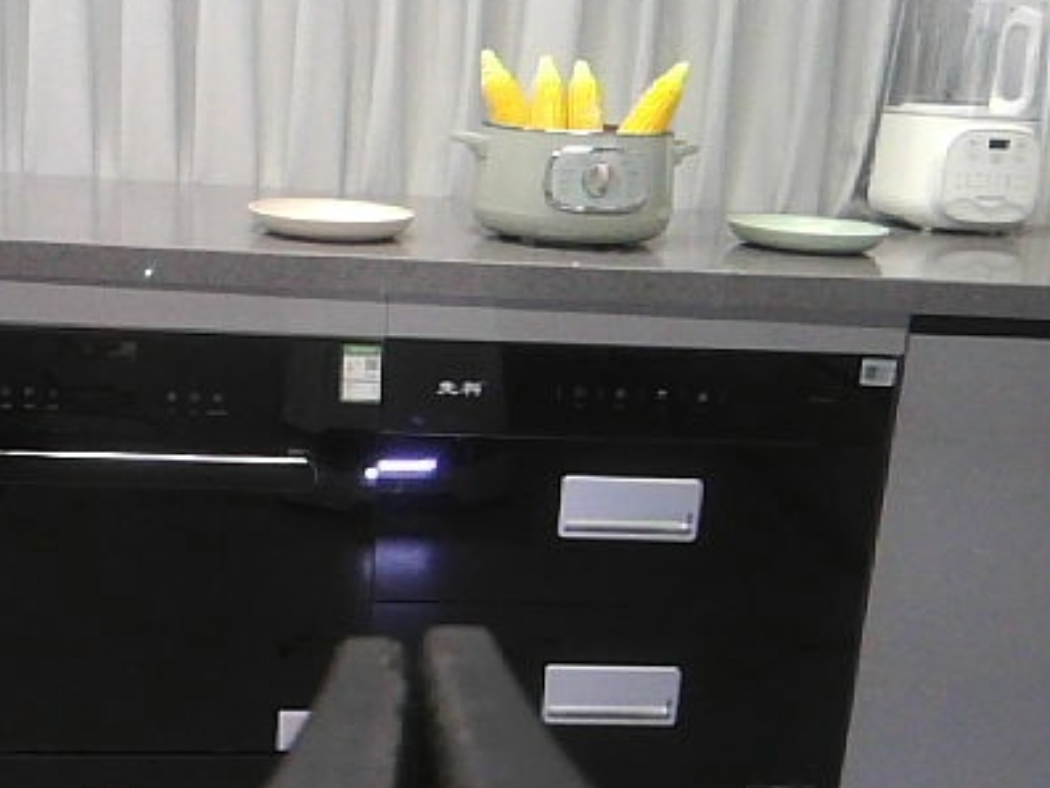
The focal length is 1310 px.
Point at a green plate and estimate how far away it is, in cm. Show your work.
Pixel: (810, 231)
Edge pixels: (736, 235), (887, 235)
Size in pixels = 887 - 736 = 151 px
Physical size ≈ 17.7 cm
Depth = focal length × physical size / size in pixels = 1310 × 17.7 / 151 = 153.6 cm
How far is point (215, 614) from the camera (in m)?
1.480
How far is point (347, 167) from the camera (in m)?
1.997
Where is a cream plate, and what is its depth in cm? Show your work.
Pixel: (331, 218)
Edge pixels: (252, 220), (411, 220)
Size in pixels = 411 - 252 = 159 px
Physical size ≈ 17.9 cm
Depth = focal length × physical size / size in pixels = 1310 × 17.9 / 159 = 147.5 cm
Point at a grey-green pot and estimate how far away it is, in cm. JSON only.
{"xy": [572, 186], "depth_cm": 147.6}
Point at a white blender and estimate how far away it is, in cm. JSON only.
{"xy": [966, 107], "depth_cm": 187.4}
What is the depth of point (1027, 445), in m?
1.513
